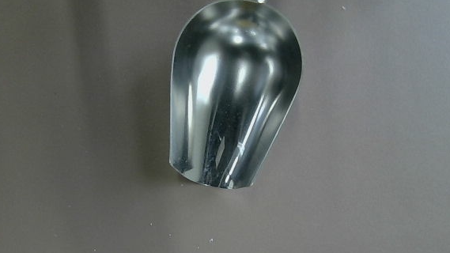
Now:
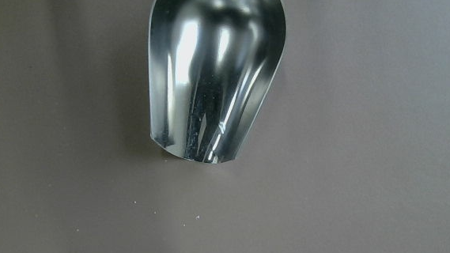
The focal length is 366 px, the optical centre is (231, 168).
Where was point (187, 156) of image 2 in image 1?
[202, 181]
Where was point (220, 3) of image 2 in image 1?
[239, 39]
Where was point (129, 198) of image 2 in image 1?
[145, 220]
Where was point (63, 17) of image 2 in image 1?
[89, 47]
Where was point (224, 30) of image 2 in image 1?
[242, 64]
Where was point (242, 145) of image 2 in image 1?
[256, 171]
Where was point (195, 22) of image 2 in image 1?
[215, 56]
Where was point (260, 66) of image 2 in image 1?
[276, 98]
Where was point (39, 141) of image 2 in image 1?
[61, 164]
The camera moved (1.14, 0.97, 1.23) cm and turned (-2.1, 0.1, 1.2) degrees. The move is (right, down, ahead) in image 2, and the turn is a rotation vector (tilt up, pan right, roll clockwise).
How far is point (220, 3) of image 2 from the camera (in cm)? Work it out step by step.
In image 1: (239, 39)
Lens distortion: small
Corrected for the turn = (239, 39) rotated by (2.1, -0.1, -1.2) degrees = (236, 24)
Parallax in y = 24 - 3 = 21 px
Pixels from centre = 24 - 168 = -144 px
Depth = (focal length * move down - pixels from centre * move ahead) / parallax = (366 * 0.97 - (-144) * 1.23) / 21 = (355.02 - (-177.12)) / 21 = 532.14 / 21 = 25.3 cm
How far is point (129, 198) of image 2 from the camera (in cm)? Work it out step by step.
In image 1: (145, 220)
Lens distortion: small
Corrected for the turn = (145, 220) rotated by (2.1, -0.1, -1.2) degrees = (146, 208)
Parallax in x = 146 - 129 = 17 px
Pixels from centre = 146 - 231 = -85 px
Depth = (focal length * move right - pixels from centre * move ahead) / parallax = (366 * 1.14 - (-85) * 1.23) / 17 = (417.24 - (-104.55)) / 17 = 521.79 / 17 = 30.7 cm
